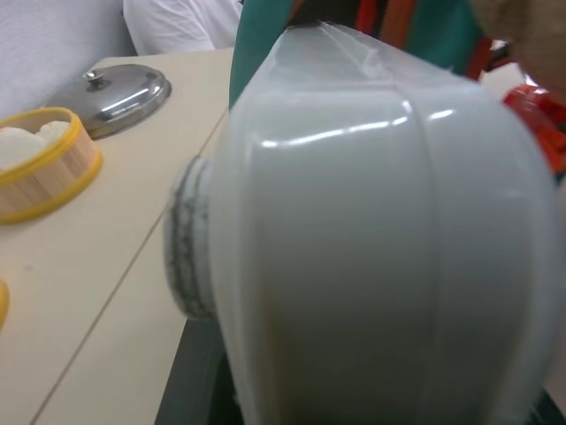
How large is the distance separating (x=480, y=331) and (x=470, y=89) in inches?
1.74

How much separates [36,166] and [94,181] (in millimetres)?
67

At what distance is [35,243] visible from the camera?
1.241 ft

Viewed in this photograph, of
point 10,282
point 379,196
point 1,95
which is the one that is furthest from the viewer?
point 1,95

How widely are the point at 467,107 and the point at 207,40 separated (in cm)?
86.5

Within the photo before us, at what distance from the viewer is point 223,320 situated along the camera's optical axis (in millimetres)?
61

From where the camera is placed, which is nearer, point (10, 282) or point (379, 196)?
point (379, 196)

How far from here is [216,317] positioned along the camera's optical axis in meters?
0.067

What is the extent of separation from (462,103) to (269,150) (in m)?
0.037

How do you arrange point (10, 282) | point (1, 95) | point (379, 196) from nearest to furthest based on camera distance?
point (379, 196), point (10, 282), point (1, 95)

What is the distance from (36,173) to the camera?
1.288ft

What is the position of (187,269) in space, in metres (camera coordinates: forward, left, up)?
(0.063, 0.017, -0.010)

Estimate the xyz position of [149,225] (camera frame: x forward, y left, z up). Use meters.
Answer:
(0.373, 0.143, -0.012)

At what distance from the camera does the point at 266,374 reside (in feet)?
0.194

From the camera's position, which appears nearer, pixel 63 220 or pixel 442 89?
pixel 442 89

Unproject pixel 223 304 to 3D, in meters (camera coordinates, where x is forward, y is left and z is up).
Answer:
(0.060, 0.010, -0.015)

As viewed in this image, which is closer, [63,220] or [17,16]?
[63,220]

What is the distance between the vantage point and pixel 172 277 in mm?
67

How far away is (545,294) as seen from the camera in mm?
54

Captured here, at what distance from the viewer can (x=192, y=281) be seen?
0.208 feet

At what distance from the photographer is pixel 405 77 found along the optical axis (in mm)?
75

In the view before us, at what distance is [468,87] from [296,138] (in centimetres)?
3.8

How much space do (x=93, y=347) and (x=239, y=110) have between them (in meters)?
0.289
